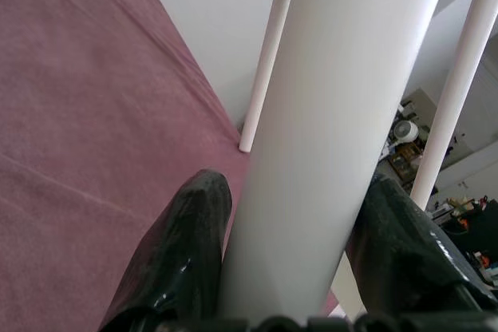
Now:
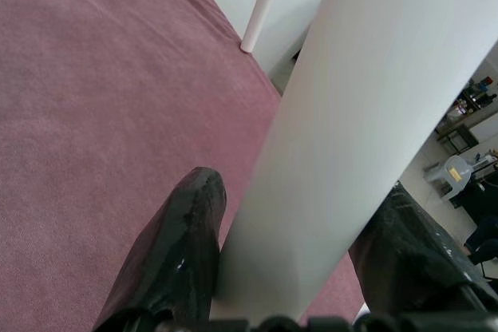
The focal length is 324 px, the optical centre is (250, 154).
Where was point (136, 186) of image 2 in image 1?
[108, 230]
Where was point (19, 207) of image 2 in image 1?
[1, 249]
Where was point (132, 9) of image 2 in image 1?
[117, 66]
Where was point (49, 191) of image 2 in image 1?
[30, 234]
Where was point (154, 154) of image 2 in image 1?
[127, 201]
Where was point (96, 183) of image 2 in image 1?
[72, 228]
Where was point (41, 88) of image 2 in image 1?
[31, 140]
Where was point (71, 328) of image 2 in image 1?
out of view
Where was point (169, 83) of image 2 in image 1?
[146, 135]
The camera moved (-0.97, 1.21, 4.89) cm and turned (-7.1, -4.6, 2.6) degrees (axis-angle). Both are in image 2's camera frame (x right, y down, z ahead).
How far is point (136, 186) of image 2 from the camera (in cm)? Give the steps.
Match in image 1: (108, 230)
Lens distortion: small
Corrected for the turn = (108, 230) rotated by (7.1, 4.6, -2.6) degrees = (143, 192)
Shift in x = 143 - 136 = 7 px, too small to triangulate
Depth ≈ 29.1 cm
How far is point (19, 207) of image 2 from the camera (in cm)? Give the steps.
Match in image 1: (1, 249)
Lens distortion: small
Corrected for the turn = (1, 249) rotated by (7.1, 4.6, -2.6) degrees = (50, 212)
Shift in x = 50 - 19 = 31 px
Pixels from centre = 50 - 250 = -200 px
Depth = (focal length * move right - pixels from centre * move ahead) / shift = (324 * (-0.97) - (-200) * 4.89) / 31 = (-314.28 - (-978)) / 31 = 663.72 / 31 = 21.4 cm
